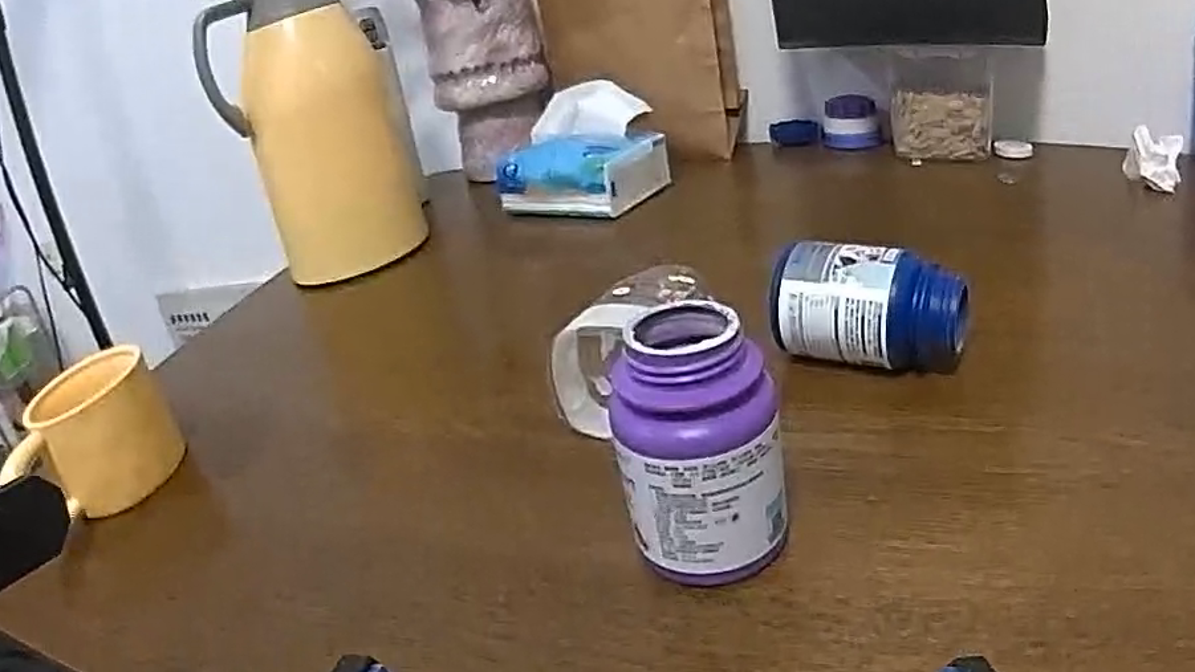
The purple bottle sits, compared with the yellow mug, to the right in the photo.
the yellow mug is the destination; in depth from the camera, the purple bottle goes farther
